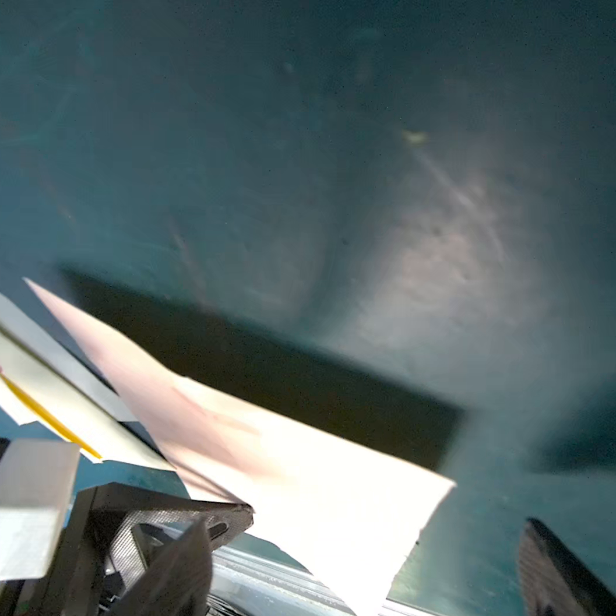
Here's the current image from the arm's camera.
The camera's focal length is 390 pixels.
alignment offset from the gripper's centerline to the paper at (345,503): 0.005 m left / 0.046 m down
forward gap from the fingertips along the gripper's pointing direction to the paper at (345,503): 0.052 m
